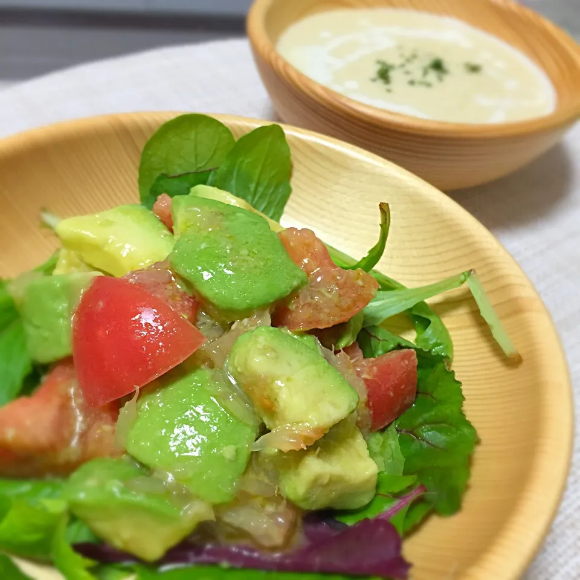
Input: Estimate the actual length of the avocado chunk at (132, 507).
Output: Approx. 29 mm.
Input: How much does the creamy potage soup measure along its longest side?
Output: Approx. 116 mm.
Input: Any idea how far the baby leaf greens at (431, 424) is from the avocado chunk at (132, 507)?
Output: Approx. 77 mm.
Input: What gripper opening do I need for the red tomato piece at (125, 339)?
Output: Approx. 27 mm.
